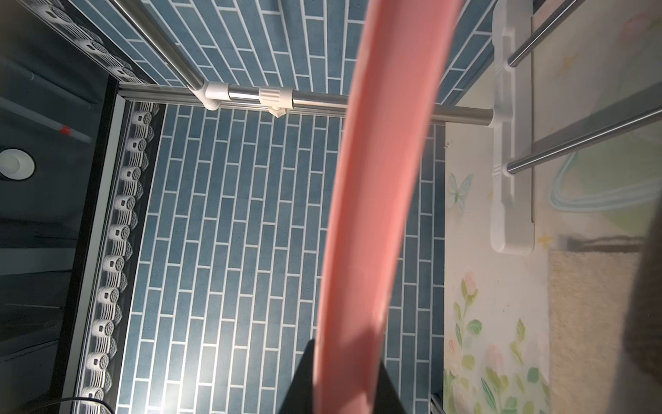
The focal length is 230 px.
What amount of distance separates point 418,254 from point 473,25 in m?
0.49

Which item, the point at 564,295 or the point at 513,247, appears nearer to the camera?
the point at 564,295

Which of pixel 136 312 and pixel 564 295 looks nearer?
pixel 564 295

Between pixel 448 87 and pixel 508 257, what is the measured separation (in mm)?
425

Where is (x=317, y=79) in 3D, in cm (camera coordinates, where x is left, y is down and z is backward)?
(4.4, -32.6, -60.2)

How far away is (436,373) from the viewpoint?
24.44 inches

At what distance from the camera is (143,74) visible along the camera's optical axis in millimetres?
633

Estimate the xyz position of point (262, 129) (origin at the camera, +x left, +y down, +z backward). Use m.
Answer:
(0.211, -0.233, -0.685)

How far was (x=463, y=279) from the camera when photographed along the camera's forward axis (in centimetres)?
50.9

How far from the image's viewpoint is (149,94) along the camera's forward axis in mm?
630

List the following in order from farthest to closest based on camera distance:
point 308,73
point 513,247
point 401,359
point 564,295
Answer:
point 401,359, point 308,73, point 513,247, point 564,295

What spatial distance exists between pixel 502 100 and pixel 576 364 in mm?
335

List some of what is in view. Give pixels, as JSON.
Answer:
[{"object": "pink bar", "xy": [376, 178]}]

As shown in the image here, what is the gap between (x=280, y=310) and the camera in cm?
62.9

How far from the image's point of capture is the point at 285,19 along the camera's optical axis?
447mm

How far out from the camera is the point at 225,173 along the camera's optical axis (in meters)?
0.67

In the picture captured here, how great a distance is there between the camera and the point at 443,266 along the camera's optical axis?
654 mm

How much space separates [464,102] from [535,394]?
0.54 metres
